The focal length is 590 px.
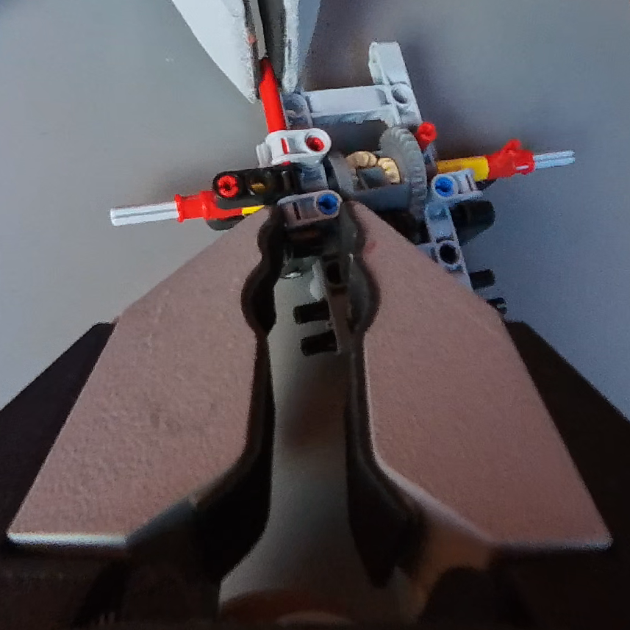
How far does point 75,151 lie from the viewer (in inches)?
6.12

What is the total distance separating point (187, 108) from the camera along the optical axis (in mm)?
167

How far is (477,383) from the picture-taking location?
0.279ft

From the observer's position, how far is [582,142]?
20.3 centimetres
